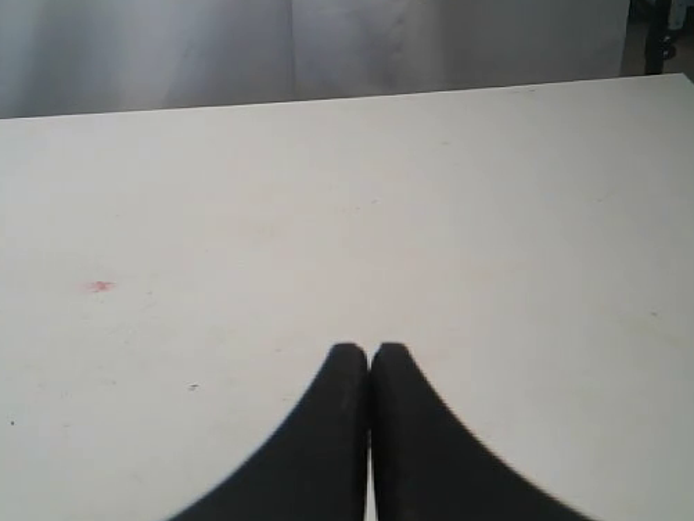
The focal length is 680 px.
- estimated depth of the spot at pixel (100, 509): 320 millimetres
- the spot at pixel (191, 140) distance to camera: 635 millimetres
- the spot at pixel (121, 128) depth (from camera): 668 millimetres
